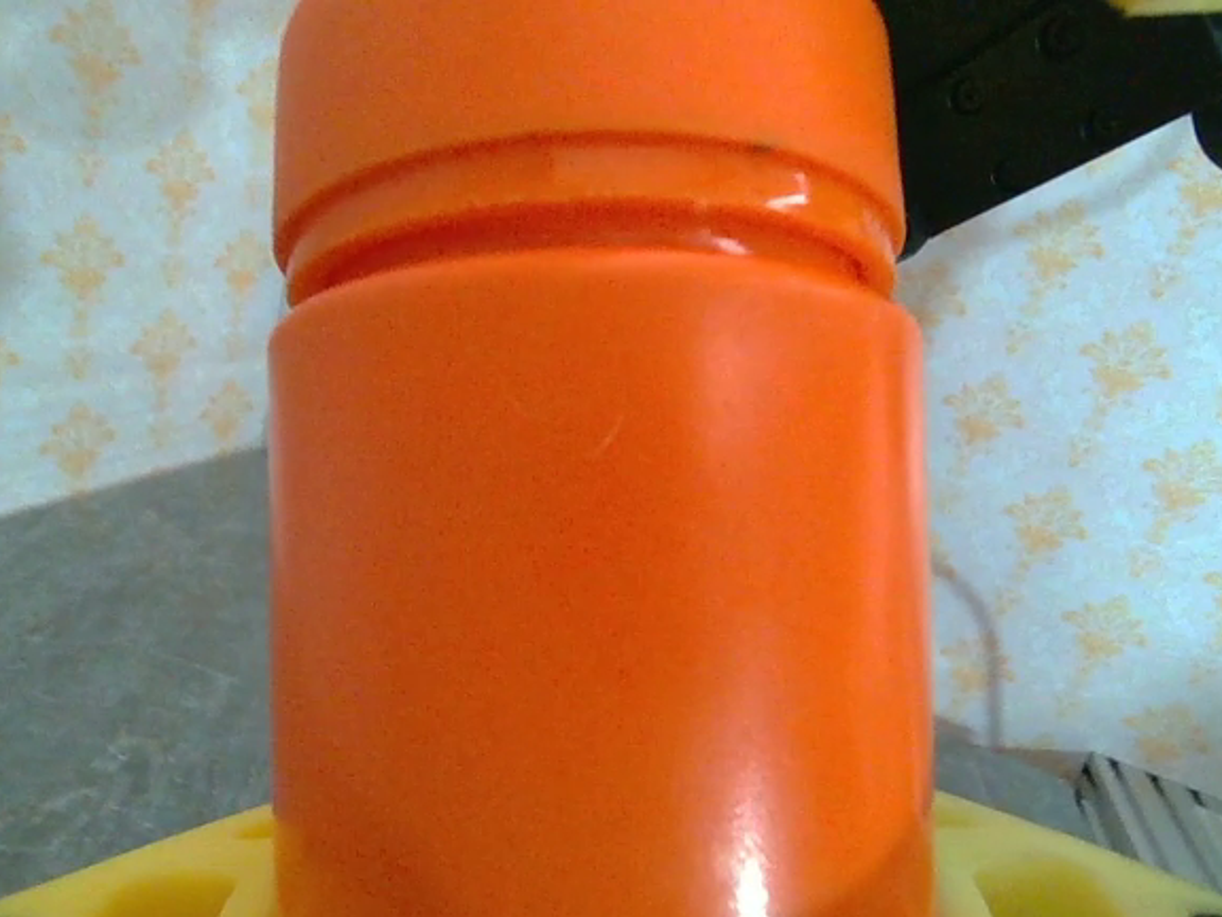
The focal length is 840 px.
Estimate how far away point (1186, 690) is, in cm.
61.2
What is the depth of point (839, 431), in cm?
5.4
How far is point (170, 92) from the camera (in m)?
0.541
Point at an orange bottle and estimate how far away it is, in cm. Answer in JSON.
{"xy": [597, 595], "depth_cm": 4.9}
